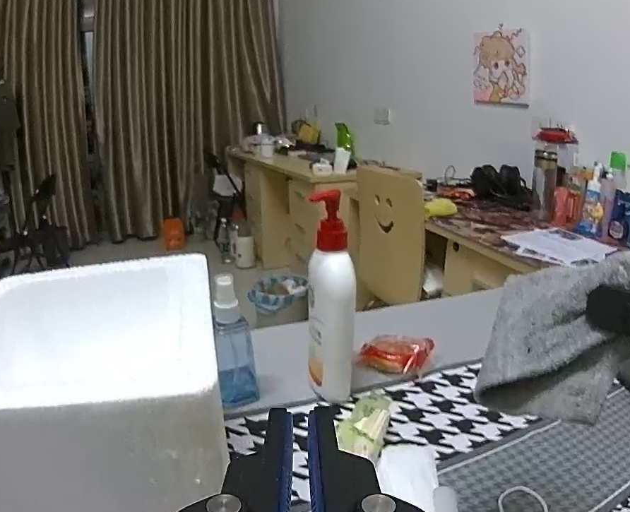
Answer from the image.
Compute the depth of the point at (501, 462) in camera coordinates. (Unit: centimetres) It's 32.1cm away.
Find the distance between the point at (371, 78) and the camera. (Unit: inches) It's 94.0in away.
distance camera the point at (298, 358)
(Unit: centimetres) Roughly 48.7cm.
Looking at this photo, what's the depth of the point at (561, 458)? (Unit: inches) About 12.4in.
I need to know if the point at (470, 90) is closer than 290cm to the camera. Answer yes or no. Yes
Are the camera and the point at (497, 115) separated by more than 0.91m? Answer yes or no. Yes
